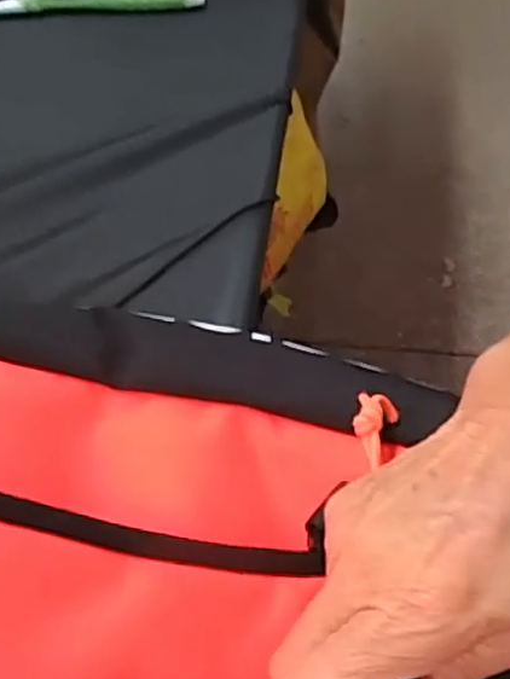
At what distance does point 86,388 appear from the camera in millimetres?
318

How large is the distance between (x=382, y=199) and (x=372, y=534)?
1252 mm

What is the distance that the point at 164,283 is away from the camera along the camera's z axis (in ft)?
1.24

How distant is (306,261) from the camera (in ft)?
4.78

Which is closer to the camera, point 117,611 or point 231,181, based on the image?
point 117,611

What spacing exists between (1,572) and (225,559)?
0.258ft

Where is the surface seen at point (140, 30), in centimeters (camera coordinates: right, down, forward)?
(-7.7, -20.6, 53.3)

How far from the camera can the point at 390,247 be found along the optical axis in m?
1.49

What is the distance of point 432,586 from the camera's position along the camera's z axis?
203 millimetres

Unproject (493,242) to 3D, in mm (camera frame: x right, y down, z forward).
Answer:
(462, -187, 1517)

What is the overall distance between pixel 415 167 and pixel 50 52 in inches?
39.36

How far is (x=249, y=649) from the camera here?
26.4 centimetres

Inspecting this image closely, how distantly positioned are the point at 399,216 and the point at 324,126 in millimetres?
229

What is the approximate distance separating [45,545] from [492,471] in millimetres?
142

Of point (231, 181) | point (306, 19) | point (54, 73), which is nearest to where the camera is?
point (231, 181)

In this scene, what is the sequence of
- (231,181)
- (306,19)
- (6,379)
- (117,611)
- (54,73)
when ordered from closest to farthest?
(117,611)
(6,379)
(231,181)
(54,73)
(306,19)

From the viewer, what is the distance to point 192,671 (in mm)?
250

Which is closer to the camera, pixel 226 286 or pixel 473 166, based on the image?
pixel 226 286

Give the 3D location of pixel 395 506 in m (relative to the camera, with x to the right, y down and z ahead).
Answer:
(0.042, 0.050, 0.230)

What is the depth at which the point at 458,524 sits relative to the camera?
216 millimetres

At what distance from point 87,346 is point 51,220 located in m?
0.11

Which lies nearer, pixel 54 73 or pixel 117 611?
pixel 117 611

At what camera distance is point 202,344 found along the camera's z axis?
33.8 centimetres
